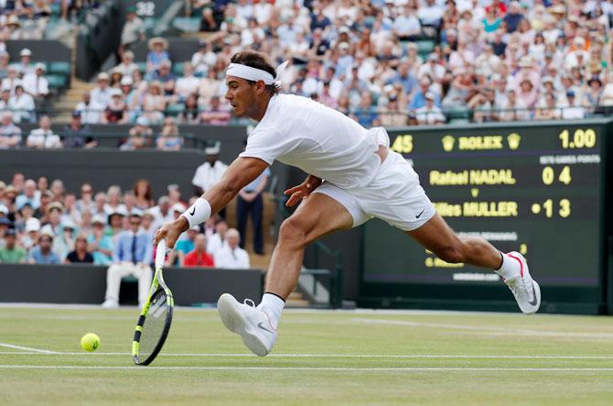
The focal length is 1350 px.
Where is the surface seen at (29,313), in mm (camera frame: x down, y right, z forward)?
(1452, -3629, 17766)

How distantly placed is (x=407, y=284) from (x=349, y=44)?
20.2 feet

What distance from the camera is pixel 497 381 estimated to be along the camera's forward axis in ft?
25.9

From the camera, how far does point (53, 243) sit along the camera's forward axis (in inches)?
895

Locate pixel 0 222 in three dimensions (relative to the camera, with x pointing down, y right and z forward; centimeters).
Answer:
(32, -505, 2238)

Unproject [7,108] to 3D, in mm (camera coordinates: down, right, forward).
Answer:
(-1824, -5781, 26219)

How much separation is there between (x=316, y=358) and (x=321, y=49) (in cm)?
1796

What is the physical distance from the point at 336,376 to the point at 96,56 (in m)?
26.3

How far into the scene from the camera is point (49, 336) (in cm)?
1225

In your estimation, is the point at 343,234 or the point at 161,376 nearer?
the point at 161,376

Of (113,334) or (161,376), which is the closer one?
(161,376)

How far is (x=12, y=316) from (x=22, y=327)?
283 centimetres

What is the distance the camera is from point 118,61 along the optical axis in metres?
33.9

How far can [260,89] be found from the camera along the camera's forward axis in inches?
358

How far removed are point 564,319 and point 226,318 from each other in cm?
1123

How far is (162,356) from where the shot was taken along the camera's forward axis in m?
9.53

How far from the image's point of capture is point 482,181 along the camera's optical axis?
21.6 metres

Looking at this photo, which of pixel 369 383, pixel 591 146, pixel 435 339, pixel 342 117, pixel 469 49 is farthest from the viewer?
pixel 469 49

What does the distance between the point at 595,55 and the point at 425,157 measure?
11.7 feet

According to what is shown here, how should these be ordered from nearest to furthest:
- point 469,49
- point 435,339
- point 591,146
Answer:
point 435,339 < point 591,146 < point 469,49

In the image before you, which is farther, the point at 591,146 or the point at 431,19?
the point at 431,19

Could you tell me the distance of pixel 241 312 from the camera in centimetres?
852

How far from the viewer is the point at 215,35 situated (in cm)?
2958
